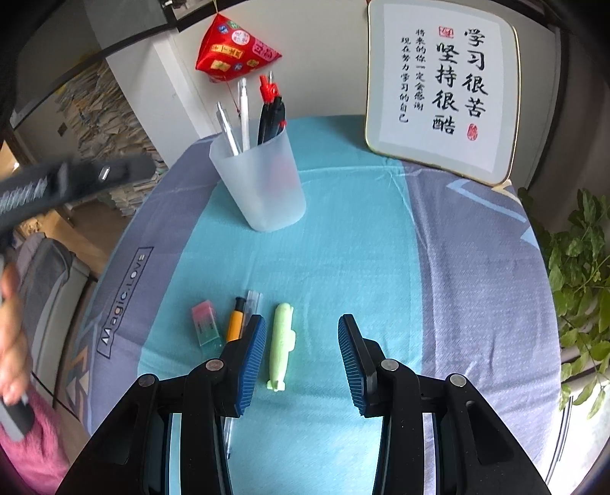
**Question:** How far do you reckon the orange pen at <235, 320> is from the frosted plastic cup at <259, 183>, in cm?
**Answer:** About 11.5 cm apart.

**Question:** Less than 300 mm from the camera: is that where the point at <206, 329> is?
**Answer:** Yes

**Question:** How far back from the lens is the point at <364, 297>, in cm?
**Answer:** Approximately 17.8 cm.

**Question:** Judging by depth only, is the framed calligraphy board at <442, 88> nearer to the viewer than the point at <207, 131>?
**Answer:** Yes

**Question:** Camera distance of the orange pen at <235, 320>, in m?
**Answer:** Somewhere near 0.180 m.

